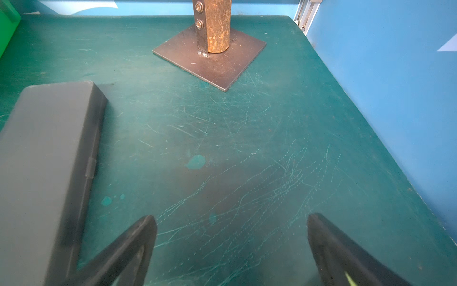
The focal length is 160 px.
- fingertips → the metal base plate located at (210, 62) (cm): 23.4
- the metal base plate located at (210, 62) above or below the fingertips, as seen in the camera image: above
